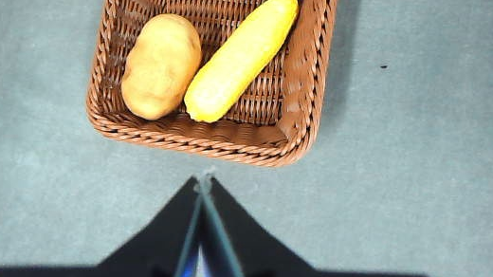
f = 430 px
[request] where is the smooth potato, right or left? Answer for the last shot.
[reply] left
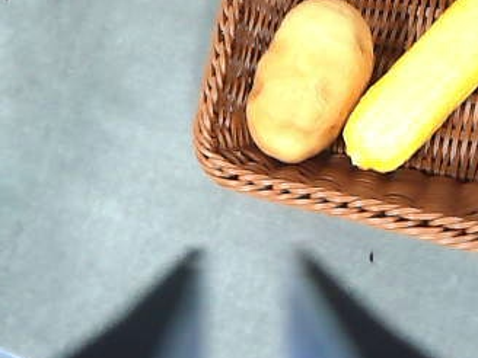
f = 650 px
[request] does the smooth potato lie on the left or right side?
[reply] right
